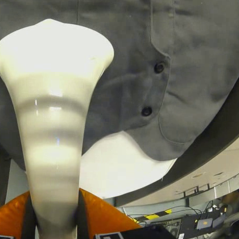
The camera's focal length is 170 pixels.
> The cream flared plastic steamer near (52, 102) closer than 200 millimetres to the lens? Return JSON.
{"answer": true}
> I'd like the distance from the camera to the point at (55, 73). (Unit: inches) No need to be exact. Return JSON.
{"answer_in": 4}
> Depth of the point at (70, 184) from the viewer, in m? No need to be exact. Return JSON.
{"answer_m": 0.10}
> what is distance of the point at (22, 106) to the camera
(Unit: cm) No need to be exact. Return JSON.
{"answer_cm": 10}
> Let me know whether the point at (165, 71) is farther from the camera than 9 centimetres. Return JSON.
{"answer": true}
